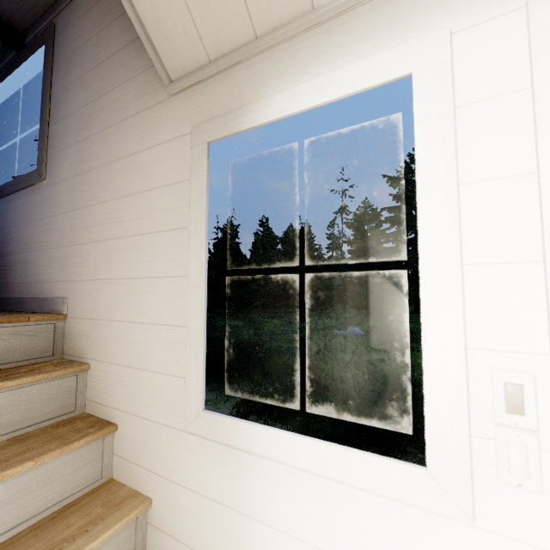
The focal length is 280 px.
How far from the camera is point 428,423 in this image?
28.9 inches

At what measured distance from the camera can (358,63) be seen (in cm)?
89

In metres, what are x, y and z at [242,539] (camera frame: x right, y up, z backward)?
(-0.12, -0.96, -1.00)

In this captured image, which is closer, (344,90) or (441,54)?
(441,54)

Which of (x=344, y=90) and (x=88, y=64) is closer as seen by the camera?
(x=344, y=90)

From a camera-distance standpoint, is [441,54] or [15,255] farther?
[15,255]

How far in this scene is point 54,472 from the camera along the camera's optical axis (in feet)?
3.83

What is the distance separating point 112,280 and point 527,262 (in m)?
1.69

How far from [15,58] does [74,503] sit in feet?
10.6

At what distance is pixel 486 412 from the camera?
692mm

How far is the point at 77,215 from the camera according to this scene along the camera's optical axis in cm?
168

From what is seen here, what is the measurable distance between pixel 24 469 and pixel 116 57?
6.81 feet

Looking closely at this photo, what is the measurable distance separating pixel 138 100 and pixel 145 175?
438mm

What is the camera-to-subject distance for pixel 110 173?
155cm

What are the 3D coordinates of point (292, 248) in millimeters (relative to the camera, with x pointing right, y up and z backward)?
(3734, 5555, -58281)

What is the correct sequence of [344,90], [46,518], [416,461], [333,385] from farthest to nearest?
[333,385] > [416,461] > [46,518] > [344,90]

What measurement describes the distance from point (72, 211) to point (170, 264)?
963 millimetres

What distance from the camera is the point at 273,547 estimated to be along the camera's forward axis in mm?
940

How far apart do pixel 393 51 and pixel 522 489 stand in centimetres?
122

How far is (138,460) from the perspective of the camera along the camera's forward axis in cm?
129

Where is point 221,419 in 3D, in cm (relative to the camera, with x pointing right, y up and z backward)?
(-21, -55, -105)

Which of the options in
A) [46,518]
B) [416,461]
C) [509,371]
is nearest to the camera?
[509,371]

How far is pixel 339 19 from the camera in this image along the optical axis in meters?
0.95
